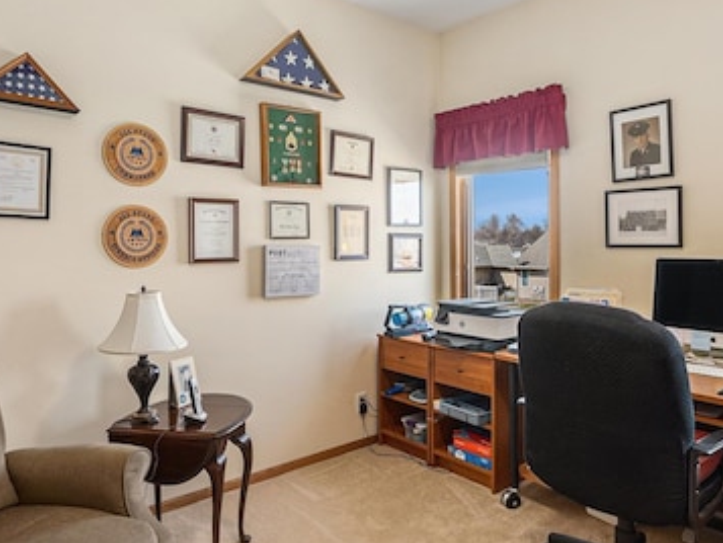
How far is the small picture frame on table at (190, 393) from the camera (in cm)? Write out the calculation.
Opposite edges: (176, 358), (190, 421)
True size ≈ 27.2 cm
Size in pixels = √((190 − 176)² + (421 − 358)²) = 65 px
Focal length ≈ 530 px
Depth = focal length × true size ÷ size in pixels = 530 × 27.2 ÷ 65 = 221.8 cm
